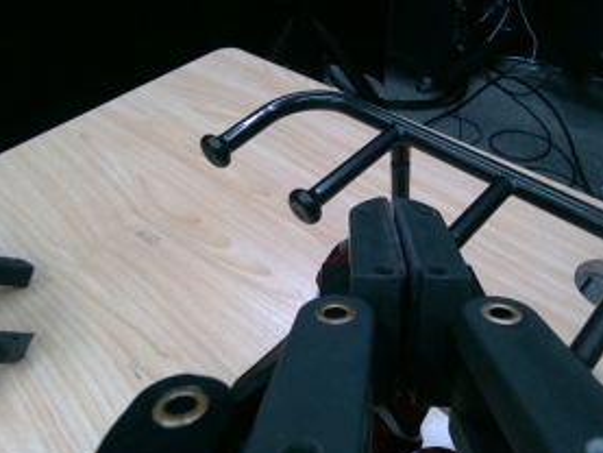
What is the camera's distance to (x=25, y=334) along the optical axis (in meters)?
0.34

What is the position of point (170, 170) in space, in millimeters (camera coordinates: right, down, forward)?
(-126, -55, 480)

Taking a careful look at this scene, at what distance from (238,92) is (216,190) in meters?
0.17

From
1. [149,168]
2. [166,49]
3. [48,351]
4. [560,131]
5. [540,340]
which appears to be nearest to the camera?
[540,340]

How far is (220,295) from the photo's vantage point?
0.37 metres

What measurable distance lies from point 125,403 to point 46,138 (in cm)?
35.0

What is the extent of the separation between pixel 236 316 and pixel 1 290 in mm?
194

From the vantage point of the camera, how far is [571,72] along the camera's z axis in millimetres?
1466

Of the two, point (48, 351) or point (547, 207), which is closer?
point (547, 207)

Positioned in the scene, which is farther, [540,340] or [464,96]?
[464,96]

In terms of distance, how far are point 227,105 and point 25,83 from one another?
0.66 meters

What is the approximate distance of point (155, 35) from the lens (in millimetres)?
1172

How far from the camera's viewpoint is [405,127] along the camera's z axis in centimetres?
16.8

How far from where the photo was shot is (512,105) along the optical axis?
5.153 feet

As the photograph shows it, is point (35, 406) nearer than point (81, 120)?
Yes

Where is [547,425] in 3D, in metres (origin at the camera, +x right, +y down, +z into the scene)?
(0.026, 0.021, 0.048)

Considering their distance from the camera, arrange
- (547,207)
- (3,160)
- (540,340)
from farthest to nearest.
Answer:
(3,160) → (547,207) → (540,340)

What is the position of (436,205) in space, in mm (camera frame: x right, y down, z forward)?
(118, -18, 404)

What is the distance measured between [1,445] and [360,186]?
12.46 inches

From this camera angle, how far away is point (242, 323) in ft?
1.14

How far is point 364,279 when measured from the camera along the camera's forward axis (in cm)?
7.9

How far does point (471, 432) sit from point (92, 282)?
1.226 feet

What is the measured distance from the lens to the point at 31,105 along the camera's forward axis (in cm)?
102.5
